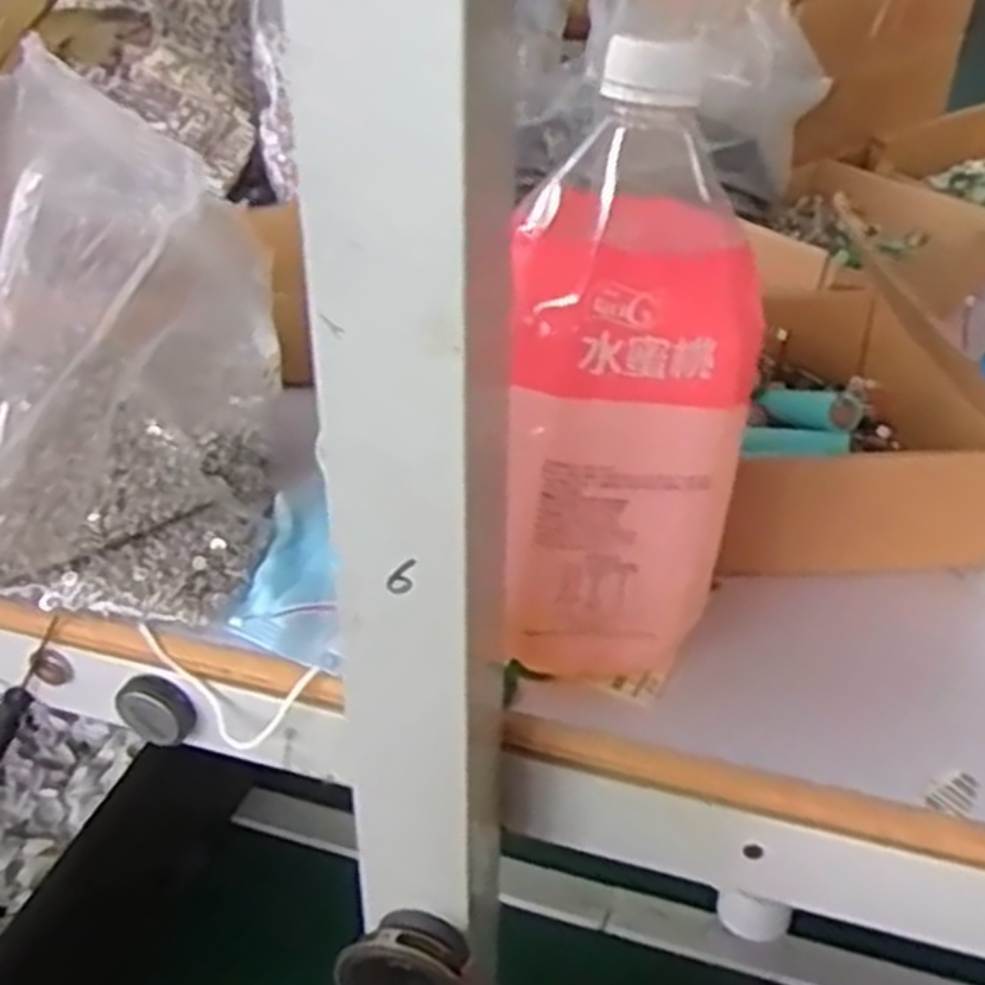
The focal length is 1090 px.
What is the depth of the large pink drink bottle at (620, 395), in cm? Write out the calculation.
Edge pixels: (636, 35), (620, 679)
Actual size ≈ 20.5 cm
Size in the image = √((636 - 620)² + (679 - 35)²) = 644 px
Depth = focal length × actual size / size in the image = 1090 × 20.5 / 644 = 34.7 cm
